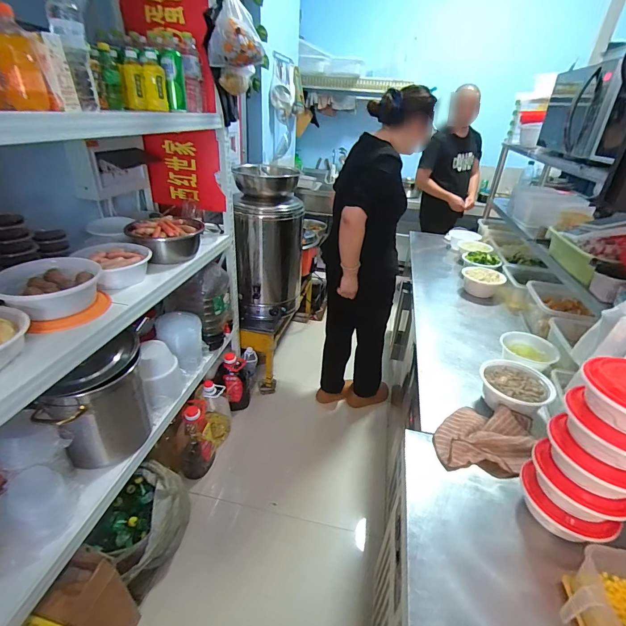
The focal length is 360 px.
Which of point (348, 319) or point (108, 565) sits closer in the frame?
point (108, 565)

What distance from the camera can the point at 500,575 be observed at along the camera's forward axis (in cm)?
62.9

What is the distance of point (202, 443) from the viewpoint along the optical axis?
66.19 inches

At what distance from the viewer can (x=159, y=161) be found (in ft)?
5.14

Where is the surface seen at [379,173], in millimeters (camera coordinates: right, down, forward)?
(244, -514, 1311)

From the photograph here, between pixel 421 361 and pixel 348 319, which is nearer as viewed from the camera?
pixel 421 361

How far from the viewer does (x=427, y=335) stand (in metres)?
1.30

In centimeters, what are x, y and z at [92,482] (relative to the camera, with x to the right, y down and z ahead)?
(-69.4, 53.5, 112.4)

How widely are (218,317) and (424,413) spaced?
1039 millimetres

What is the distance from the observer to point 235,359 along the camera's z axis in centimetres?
198.2

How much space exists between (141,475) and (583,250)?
1.74 metres

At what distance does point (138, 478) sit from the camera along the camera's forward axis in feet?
4.55

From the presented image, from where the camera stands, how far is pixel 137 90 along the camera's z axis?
1.09m

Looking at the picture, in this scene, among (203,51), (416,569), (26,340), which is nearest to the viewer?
(416,569)

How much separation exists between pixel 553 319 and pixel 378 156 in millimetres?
831

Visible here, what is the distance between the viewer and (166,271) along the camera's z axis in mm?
1286

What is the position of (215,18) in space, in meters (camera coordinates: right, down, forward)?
(-0.327, -0.986, 1.197)

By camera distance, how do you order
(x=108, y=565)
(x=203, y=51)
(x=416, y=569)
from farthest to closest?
(x=203, y=51) > (x=108, y=565) > (x=416, y=569)

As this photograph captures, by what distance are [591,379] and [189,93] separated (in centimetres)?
135.3

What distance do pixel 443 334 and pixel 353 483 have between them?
0.87 metres

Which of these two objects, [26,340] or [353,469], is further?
[353,469]

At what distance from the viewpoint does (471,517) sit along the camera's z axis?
0.72 metres

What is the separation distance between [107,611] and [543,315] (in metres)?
1.72
